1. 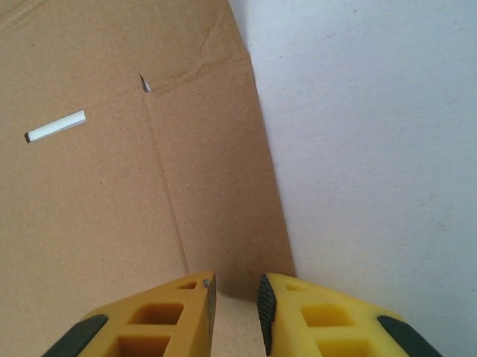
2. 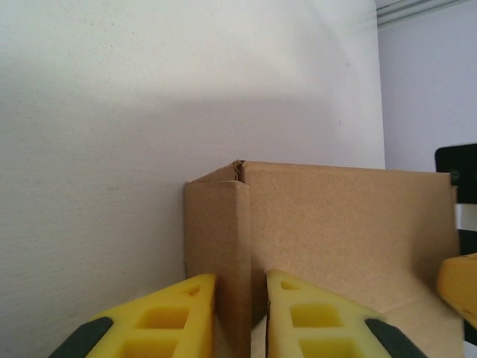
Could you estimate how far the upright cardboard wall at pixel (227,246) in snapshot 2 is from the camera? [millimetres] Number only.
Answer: 87
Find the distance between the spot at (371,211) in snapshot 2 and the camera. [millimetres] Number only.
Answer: 124
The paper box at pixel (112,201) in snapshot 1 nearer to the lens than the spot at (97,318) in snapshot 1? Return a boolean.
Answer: false
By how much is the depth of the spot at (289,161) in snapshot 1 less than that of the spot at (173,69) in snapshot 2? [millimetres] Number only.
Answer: 34
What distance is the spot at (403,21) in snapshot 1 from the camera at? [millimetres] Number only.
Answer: 66
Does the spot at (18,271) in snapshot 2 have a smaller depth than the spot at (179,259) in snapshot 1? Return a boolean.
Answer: true
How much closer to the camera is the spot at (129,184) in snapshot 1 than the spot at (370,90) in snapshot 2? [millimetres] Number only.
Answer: 414
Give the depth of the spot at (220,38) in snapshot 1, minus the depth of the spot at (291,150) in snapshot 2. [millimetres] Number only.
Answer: -128
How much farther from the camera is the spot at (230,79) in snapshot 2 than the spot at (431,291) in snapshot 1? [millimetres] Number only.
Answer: 76
